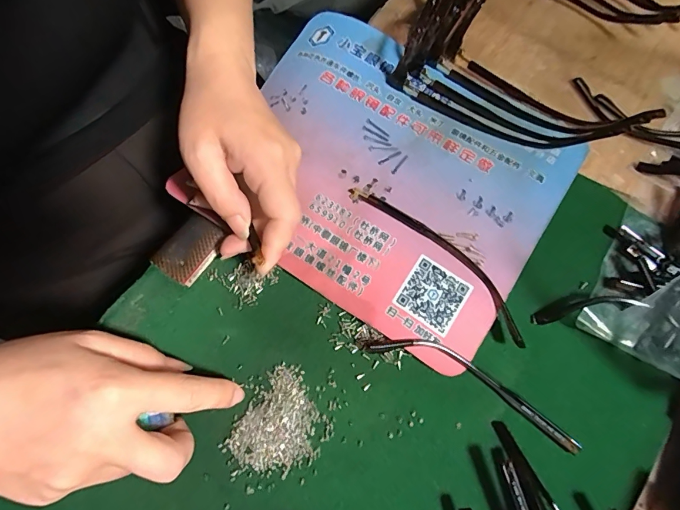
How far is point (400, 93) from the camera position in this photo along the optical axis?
30.6cm

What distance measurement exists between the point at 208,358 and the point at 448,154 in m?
0.214

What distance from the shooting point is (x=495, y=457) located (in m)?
0.238

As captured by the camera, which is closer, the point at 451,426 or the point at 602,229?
the point at 451,426

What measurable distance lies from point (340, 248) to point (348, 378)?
3.26 inches

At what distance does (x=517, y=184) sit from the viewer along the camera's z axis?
28.9cm

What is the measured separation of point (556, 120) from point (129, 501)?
0.369 meters

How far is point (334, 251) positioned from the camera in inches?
10.70

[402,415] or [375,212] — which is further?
[375,212]

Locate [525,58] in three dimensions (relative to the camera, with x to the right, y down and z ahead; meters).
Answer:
(0.145, -0.154, 0.321)

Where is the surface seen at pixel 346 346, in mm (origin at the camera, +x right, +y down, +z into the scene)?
(4, 57, 256)

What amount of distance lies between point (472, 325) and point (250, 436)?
0.150 meters

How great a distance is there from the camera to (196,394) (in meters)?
0.209

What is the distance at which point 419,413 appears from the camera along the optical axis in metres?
0.245

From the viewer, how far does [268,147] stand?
0.220 meters

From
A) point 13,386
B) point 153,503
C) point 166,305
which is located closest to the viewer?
point 13,386

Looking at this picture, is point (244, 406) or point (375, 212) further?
point (375, 212)

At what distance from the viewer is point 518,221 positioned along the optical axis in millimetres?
279

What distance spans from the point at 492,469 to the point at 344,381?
0.098 meters

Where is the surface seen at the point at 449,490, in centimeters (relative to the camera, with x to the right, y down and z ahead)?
(6.2, 13.5, 23.4)

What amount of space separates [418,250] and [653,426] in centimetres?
17.2

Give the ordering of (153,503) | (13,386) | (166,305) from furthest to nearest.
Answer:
1. (166,305)
2. (153,503)
3. (13,386)

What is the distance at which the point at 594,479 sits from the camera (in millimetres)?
235
